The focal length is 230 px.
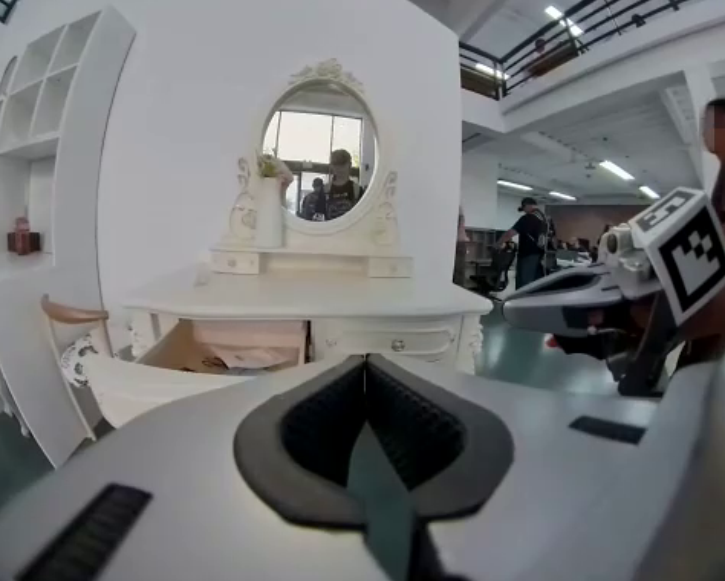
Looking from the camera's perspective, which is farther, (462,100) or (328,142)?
(462,100)

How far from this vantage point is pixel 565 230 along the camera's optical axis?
171.45 inches

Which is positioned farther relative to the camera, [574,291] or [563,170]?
[563,170]

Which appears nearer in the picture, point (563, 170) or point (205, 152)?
point (205, 152)

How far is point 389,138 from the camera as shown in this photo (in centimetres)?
79.8

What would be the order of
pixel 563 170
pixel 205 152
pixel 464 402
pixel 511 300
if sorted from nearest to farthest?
pixel 464 402, pixel 511 300, pixel 205 152, pixel 563 170

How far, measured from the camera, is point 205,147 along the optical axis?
69.0 centimetres

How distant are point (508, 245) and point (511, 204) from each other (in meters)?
1.787

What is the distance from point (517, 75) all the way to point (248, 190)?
13.927 ft

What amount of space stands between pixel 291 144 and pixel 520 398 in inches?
38.50

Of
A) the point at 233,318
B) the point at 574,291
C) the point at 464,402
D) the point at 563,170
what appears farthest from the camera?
the point at 563,170

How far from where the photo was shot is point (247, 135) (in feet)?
2.314

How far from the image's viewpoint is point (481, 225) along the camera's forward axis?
413.0 cm

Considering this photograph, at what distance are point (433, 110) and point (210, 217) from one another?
1074 mm

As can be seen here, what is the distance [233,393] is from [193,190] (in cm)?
99.4

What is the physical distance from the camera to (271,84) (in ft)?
2.113

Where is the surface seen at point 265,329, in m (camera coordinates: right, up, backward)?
(-0.242, -0.103, -0.561)

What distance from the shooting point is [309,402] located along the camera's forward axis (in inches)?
3.07

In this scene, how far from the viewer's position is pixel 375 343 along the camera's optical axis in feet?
1.890

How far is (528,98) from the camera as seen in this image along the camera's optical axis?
5.952 feet

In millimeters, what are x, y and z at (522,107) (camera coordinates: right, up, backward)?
(2110, 2280, -2023)

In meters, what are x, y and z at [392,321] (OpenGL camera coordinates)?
(0.072, -0.078, -0.566)

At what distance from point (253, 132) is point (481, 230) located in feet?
14.667
